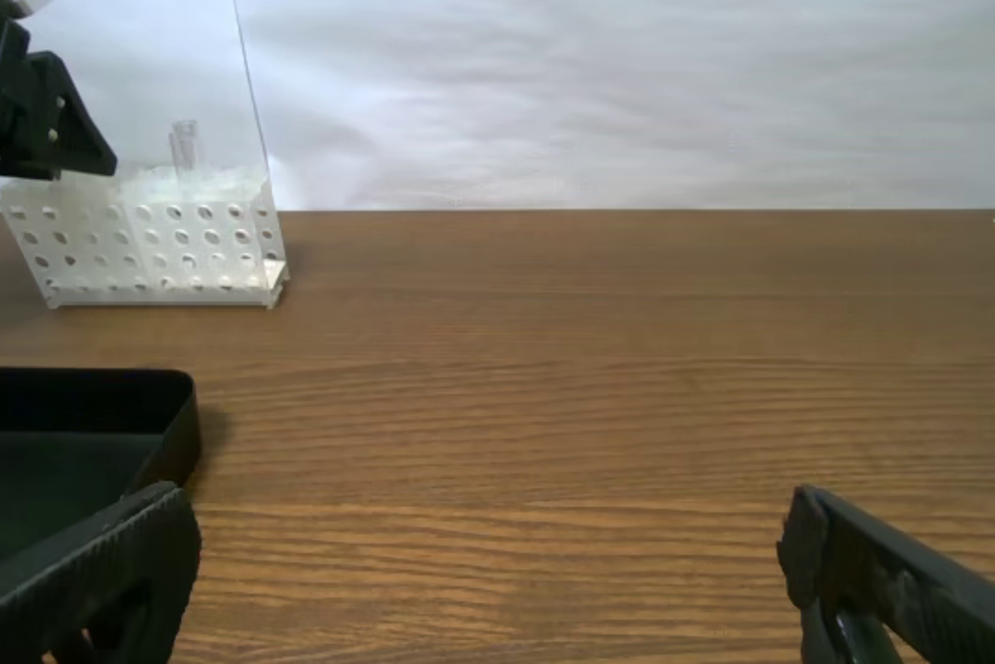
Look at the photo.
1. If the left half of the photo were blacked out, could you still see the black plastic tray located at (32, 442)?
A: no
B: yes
A
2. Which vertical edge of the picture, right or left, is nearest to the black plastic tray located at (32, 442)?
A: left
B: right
A
